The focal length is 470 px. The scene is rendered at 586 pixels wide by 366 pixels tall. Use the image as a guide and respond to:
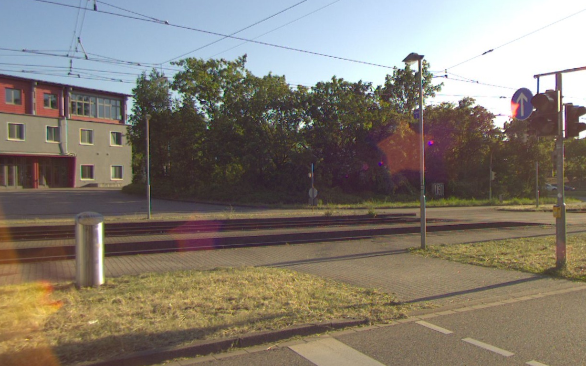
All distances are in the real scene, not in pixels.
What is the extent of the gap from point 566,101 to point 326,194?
109 ft

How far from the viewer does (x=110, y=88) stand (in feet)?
207

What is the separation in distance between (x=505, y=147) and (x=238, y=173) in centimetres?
3383

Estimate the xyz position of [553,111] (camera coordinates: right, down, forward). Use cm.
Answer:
(447, -117, 775)

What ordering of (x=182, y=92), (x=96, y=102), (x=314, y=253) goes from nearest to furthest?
(x=314, y=253), (x=182, y=92), (x=96, y=102)

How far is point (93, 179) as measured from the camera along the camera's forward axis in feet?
196

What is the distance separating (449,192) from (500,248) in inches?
1658

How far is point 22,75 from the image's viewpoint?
54860mm

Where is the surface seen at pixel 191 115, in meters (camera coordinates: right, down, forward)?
(-9.58, -6.16, 45.40)

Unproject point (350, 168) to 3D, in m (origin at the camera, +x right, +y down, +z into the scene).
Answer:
(5.75, -1.35, 46.15)

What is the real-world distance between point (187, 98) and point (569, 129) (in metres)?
41.3

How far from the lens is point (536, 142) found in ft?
187

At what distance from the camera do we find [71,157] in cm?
5845

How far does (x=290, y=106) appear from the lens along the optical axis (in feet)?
149

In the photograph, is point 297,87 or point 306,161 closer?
point 306,161

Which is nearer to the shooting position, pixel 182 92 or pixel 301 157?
pixel 301 157

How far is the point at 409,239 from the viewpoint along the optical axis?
465 inches

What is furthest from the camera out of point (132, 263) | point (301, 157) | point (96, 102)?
point (96, 102)

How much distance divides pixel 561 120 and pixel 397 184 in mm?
40510

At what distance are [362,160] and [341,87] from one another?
24.7ft

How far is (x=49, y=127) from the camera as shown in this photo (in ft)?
193

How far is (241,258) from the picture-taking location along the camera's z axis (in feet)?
30.3

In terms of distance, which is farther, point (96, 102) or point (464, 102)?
point (96, 102)
